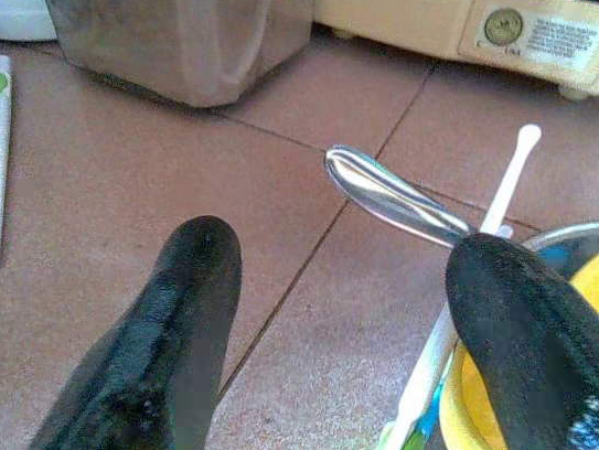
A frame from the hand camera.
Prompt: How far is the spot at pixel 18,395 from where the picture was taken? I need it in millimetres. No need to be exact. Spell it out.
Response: one hundred forty-two millimetres

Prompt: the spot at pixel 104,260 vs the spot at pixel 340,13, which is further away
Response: the spot at pixel 340,13

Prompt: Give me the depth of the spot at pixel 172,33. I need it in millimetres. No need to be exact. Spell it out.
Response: two hundred three millimetres

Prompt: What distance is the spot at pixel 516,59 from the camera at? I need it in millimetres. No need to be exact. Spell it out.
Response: two hundred forty-seven millimetres

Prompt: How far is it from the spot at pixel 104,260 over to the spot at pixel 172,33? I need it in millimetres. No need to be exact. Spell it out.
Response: one hundred five millimetres

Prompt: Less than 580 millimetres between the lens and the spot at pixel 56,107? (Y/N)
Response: Y

